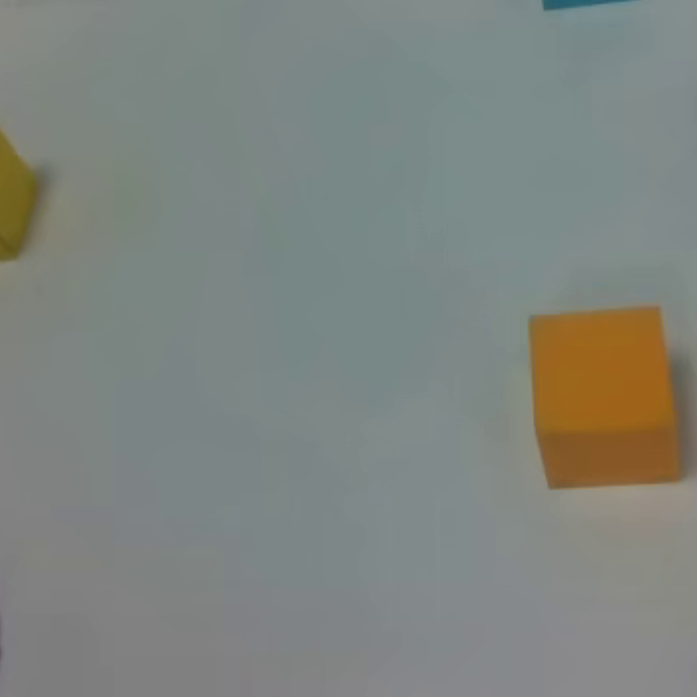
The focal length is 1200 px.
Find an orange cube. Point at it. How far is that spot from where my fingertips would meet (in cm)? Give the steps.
Where the fingertips would meet: pixel (410, 534), depth: about 12.0 cm
Orange cube: pixel (600, 395), depth: about 35.3 cm
Forward = object depth - fingertip depth = 35.3 - 12.0 = 23.3 cm
Right of the fingertips: about 6.5 cm
Down from the fingertips: about 1.9 cm
Straight-line distance = sqrt(forward^2 + right^2 + down^2) = sqrt(23.3^2 + 6.5^2 + 1.9^2) = 24.3 cm
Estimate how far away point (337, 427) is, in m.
0.40
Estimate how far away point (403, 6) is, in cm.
52.4
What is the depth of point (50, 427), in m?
0.43
